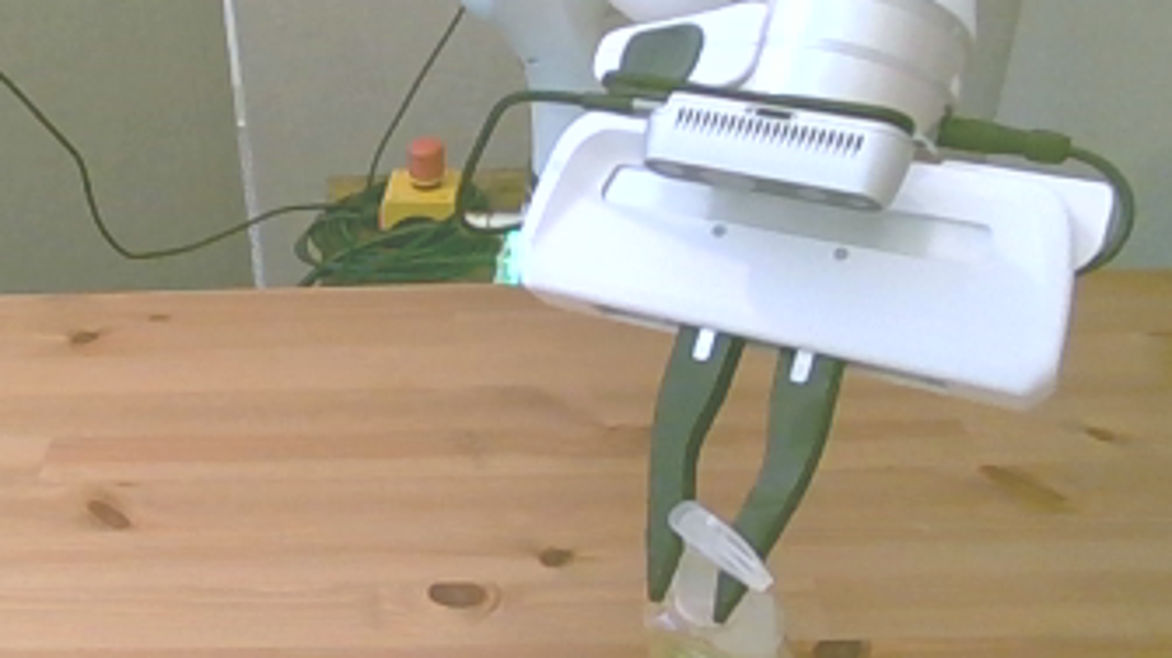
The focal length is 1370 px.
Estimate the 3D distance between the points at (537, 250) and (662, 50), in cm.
8.7
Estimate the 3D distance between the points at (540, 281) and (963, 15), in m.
0.176
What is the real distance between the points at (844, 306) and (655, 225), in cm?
7.6
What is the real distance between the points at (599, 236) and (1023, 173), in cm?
14.7
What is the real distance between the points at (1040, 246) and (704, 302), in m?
0.112
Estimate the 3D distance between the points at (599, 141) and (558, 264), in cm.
5.0
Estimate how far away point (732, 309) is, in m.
0.495
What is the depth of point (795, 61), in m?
0.475
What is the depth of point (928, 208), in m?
0.473
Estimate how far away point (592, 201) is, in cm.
52.6
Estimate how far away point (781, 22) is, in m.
0.481
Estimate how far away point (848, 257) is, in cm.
48.0
